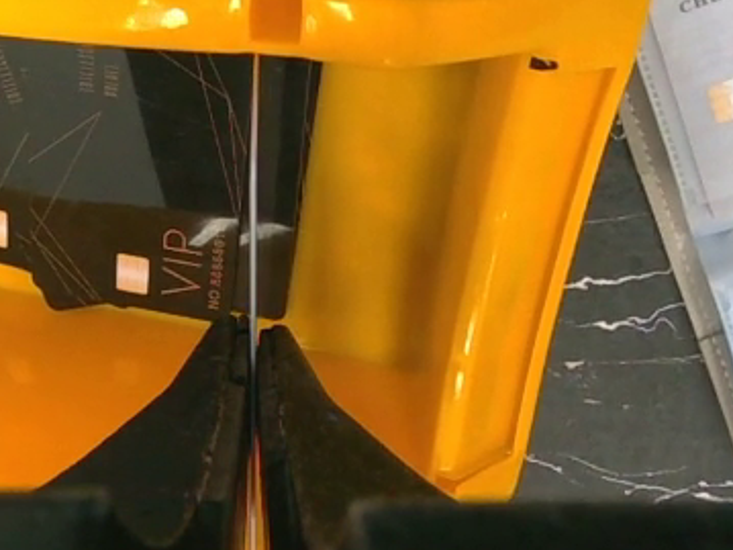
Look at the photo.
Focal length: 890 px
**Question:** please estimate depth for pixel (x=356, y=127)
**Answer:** 201 mm

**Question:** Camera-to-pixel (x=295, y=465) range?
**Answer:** 85 mm

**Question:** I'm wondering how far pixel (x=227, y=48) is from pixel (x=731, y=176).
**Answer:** 117 mm

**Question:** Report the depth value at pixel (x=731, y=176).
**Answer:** 189 mm

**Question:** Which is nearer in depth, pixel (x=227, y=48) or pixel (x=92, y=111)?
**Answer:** pixel (x=227, y=48)

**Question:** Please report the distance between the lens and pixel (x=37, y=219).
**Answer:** 219 mm

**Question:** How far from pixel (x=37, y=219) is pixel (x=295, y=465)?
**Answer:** 159 mm

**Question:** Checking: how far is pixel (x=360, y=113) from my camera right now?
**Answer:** 199 mm

